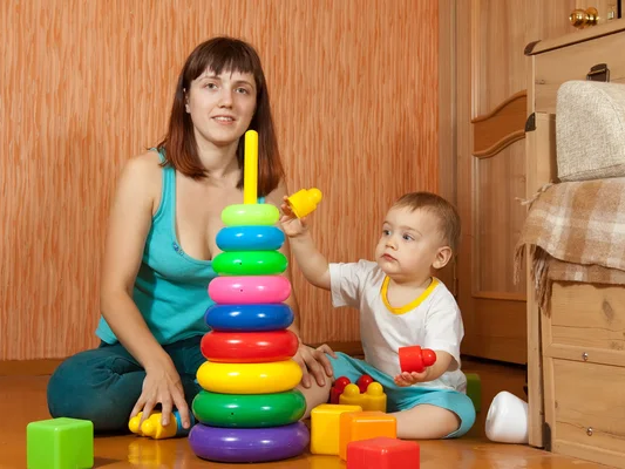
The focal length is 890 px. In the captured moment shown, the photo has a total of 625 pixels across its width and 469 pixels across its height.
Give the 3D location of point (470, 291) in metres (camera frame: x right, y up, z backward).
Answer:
(0.51, -0.18, -2.84)

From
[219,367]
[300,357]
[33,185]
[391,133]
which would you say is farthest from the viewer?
[391,133]

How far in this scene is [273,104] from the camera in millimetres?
2810

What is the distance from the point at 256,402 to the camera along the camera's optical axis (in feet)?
4.43

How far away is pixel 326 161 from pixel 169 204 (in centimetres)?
120

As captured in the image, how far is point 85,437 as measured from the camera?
133 cm

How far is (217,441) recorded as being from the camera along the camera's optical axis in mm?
1347

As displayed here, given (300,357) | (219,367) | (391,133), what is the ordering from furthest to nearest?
(391,133) → (300,357) → (219,367)

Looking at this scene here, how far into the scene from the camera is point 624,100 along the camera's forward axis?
4.46ft

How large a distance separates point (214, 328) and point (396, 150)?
66.6 inches

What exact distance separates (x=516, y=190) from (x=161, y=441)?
4.84 ft

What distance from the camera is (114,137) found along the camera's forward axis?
8.48 feet

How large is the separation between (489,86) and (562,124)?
136 cm

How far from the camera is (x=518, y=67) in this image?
103 inches

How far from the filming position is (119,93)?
2598 millimetres

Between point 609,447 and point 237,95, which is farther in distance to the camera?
point 237,95

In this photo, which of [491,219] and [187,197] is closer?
[187,197]

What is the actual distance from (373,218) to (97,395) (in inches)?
59.5

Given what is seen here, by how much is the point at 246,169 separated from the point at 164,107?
1.31 meters

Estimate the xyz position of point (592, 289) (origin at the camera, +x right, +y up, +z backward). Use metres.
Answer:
(0.44, -0.09, -1.39)

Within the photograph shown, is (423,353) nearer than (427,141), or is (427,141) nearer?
(423,353)

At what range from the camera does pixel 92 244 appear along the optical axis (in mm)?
2549

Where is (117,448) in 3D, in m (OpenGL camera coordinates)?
(-0.33, -0.36, -1.50)
